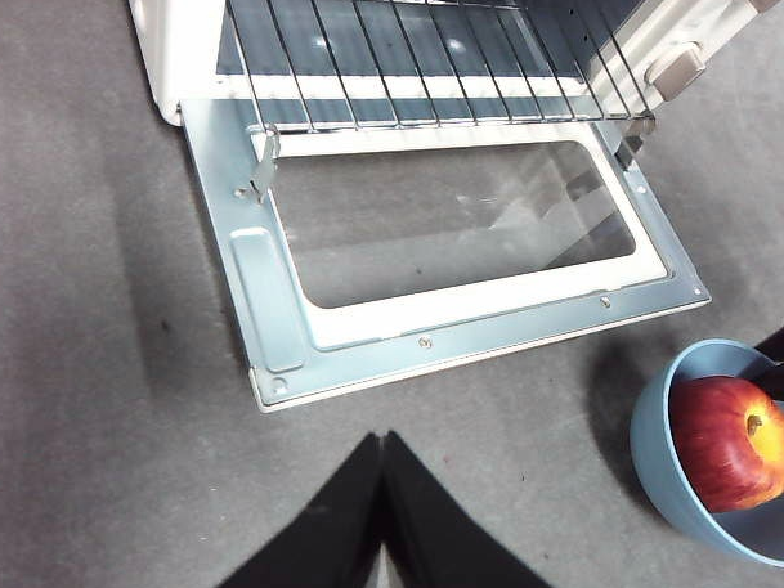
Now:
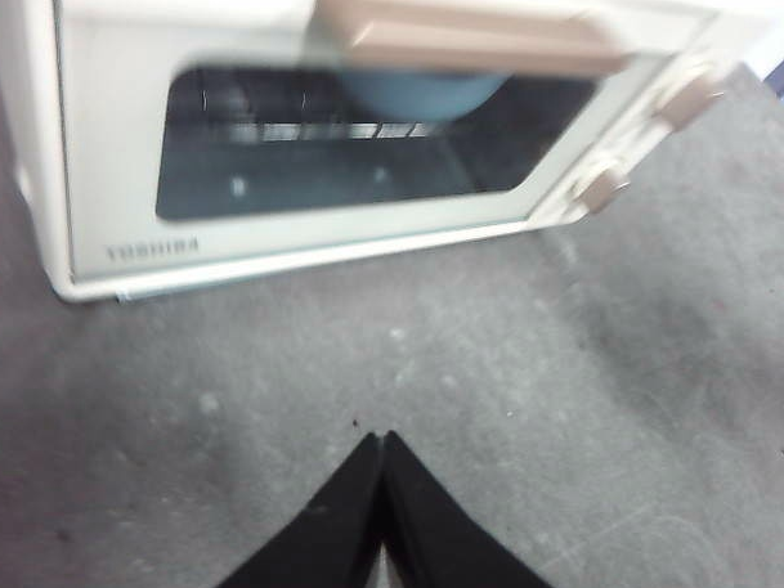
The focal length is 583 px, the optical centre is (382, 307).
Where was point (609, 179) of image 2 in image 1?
[685, 65]
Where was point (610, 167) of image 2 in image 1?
[687, 52]
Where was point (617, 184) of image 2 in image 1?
[692, 70]
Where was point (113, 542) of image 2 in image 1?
[213, 341]
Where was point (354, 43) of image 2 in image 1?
out of view
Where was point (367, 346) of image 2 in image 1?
[433, 212]
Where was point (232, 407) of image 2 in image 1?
[311, 248]
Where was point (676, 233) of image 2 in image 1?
[749, 140]
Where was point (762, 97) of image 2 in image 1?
out of view
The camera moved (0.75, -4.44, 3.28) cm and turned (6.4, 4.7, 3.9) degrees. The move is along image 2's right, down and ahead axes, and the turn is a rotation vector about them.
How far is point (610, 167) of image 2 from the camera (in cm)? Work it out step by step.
In image 1: (687, 52)
Lens distortion: small
Corrected for the turn = (687, 52) rotated by (-6.4, -4.7, -3.9) degrees = (603, 117)
Shift in y = 117 - 167 = -50 px
Pixels from centre = 117 - 307 = -190 px
Depth = (focal length × move down - pixels from centre × move ahead) / shift = (583 × (-4.44) - (-190) × 3.28) / (-50) = (-2588.52 - (-623.2)) / (-50) = -1965.32 / (-50) = 39.3 cm
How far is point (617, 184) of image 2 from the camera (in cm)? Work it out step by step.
In image 1: (692, 70)
Lens distortion: small
Corrected for the turn = (692, 70) rotated by (-6.4, -4.7, -3.9) degrees = (609, 133)
Shift in y = 133 - 184 = -51 px
Pixels from centre = 133 - 307 = -174 px
Depth = (focal length × move down - pixels from centre × move ahead) / shift = (583 × (-4.44) - (-174) × 3.28) / (-51) = (-2588.52 - (-570.72)) / (-51) = -2017.8 / (-51) = 39.6 cm
